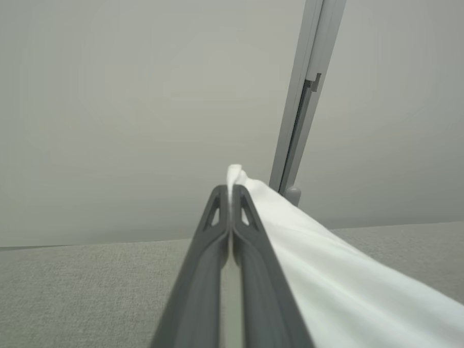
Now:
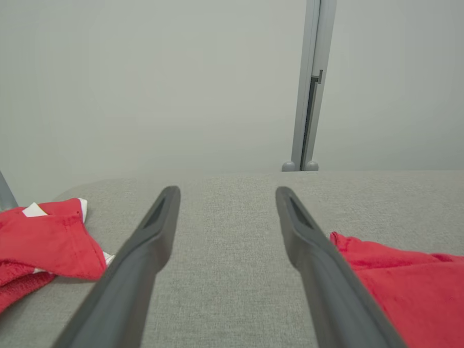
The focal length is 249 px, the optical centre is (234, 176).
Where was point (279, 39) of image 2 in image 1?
[272, 19]
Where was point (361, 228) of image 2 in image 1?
out of view
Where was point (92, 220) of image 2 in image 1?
out of view
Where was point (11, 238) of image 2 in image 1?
out of view
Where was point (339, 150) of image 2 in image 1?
[327, 174]
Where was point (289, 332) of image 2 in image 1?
out of view
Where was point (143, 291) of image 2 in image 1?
on the gripper
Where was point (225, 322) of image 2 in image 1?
out of view
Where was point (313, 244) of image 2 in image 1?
on the gripper
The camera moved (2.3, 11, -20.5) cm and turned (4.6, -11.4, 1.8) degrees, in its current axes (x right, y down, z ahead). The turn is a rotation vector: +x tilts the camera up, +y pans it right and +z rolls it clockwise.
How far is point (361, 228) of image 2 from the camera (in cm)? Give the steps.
Match in image 1: out of view, so can't triangulate
Depth ~ 30.7 cm
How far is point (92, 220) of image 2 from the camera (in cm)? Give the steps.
Match in image 1: out of view, so can't triangulate
Depth ~ 35.1 cm
